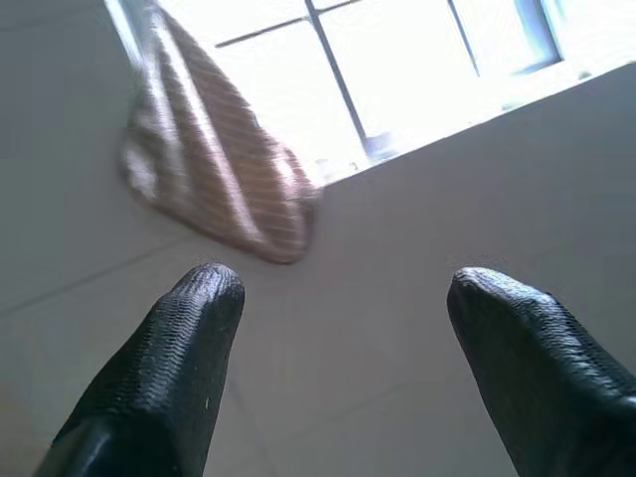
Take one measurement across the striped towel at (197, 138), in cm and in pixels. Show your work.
Physical size ≈ 17.1 cm
Endpoints: (136, 192), (244, 98)
Size in pixels = √((244 - 136)² + (192 - 98)²) = 143 px
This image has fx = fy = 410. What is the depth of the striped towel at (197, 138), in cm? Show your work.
Distance = focal length · physical size / size in pixels = 410 · 17.1 / 143 = 49.0 cm
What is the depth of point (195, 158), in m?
0.482
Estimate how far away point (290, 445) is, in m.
0.483
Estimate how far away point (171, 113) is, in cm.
48.3
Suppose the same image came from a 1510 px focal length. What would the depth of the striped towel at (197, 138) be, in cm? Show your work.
Distance = focal length · physical size / size in pixels = 1510 · 17.1 / 143 = 180.6 cm
